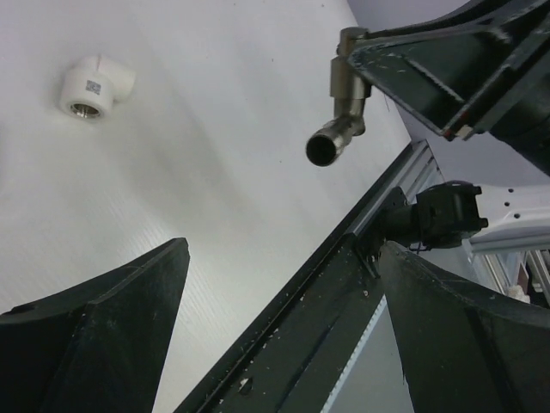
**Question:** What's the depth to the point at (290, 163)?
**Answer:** 45.9 centimetres

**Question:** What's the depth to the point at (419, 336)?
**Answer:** 10.4 centimetres

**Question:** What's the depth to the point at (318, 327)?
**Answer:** 42.5 centimetres

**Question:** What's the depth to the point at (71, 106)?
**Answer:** 27.6 centimetres

